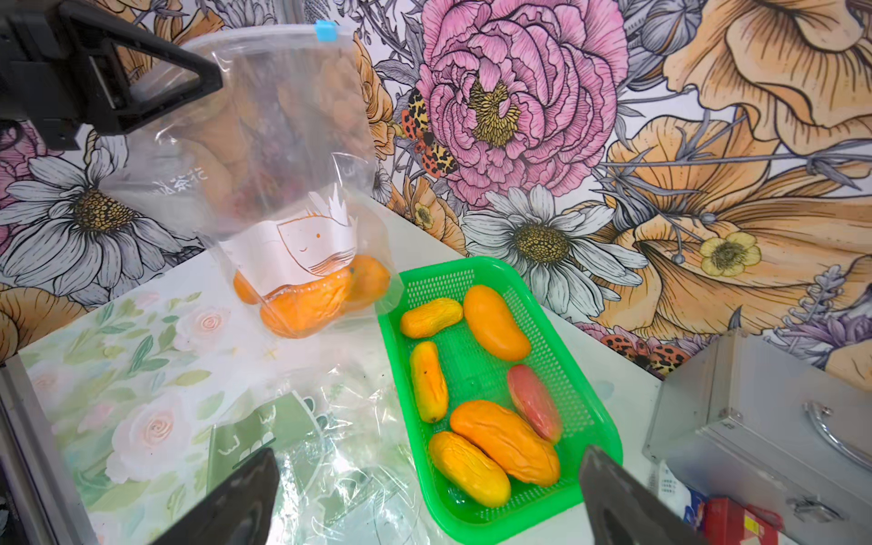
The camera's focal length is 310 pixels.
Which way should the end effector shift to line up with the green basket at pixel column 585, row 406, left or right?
right
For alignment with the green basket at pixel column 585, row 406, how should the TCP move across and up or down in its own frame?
right: 220 millimeters, down: 246 millimeters
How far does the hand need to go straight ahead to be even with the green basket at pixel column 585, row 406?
253 millimeters
